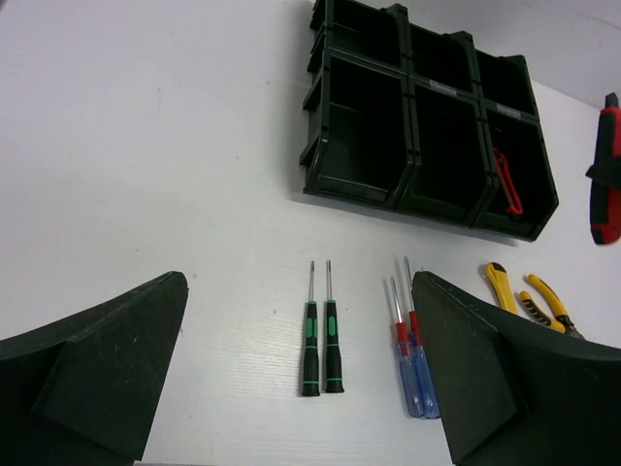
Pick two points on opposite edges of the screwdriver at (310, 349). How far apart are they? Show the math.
Actual span: about 14.0 cm
Edges: (310, 264), (310, 395)
Apparent span = 395 - 264 = 131 px
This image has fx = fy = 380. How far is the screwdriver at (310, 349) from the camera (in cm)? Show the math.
Distance = focal length * actual span / apparent span = 380 * 14.0 / 131 = 40.6 cm
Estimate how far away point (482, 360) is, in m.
0.090
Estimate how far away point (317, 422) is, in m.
0.378
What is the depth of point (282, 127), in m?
0.490
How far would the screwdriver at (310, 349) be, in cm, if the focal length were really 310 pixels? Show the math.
Distance = focal length * actual span / apparent span = 310 * 14.0 / 131 = 33.1 cm
